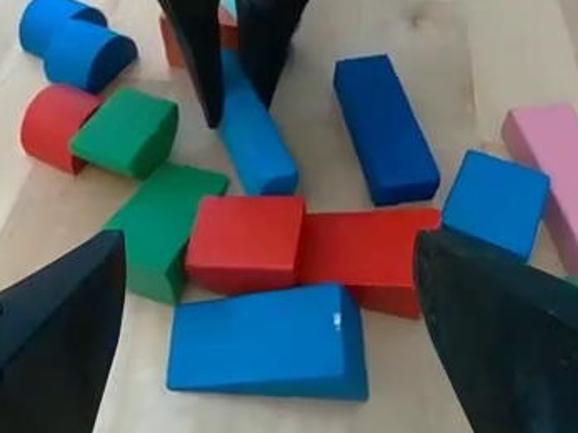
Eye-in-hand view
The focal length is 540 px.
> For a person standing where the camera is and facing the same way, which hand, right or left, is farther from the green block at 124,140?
right
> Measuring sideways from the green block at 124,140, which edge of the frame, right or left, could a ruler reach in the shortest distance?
left
